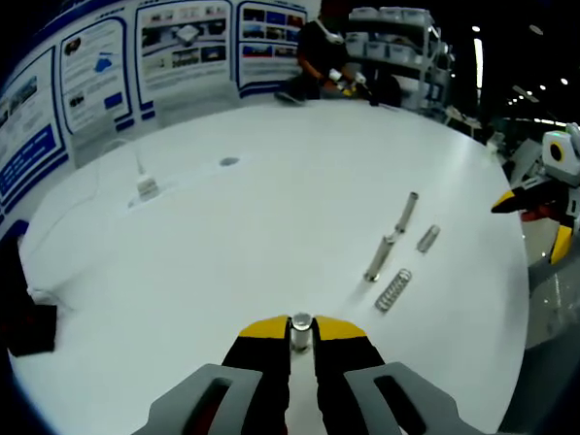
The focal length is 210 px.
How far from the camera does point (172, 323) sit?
0.15 m

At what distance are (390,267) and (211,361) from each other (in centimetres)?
20.1

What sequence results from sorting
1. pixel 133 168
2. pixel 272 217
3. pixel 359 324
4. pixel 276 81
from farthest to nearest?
1. pixel 276 81
2. pixel 133 168
3. pixel 272 217
4. pixel 359 324

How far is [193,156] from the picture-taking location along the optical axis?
16.81 inches

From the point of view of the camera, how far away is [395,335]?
0.14 meters

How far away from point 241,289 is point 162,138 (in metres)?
0.67

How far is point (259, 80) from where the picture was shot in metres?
1.91

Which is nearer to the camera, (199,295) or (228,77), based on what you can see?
(199,295)

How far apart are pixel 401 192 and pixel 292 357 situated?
0.31 metres

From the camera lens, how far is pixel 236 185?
1.064 feet

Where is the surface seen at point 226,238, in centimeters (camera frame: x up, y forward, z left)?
(-2.5, 23.6, 7.5)

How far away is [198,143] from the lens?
49.8cm

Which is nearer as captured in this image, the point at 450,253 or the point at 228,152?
the point at 450,253

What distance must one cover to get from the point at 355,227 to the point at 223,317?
7.32 inches

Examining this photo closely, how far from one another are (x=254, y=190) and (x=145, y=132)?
186.4 cm

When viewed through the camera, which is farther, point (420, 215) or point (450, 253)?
point (420, 215)

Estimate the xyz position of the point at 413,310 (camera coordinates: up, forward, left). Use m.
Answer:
(-0.092, 0.162, -0.121)

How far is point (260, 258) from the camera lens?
215 mm

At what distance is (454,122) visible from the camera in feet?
11.28

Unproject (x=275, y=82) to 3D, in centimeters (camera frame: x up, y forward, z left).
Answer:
(159.1, 204.4, 18.3)

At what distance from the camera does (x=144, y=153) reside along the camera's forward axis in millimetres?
481

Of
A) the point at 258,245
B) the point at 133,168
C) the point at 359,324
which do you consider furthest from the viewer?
the point at 133,168

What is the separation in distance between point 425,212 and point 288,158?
0.910 ft
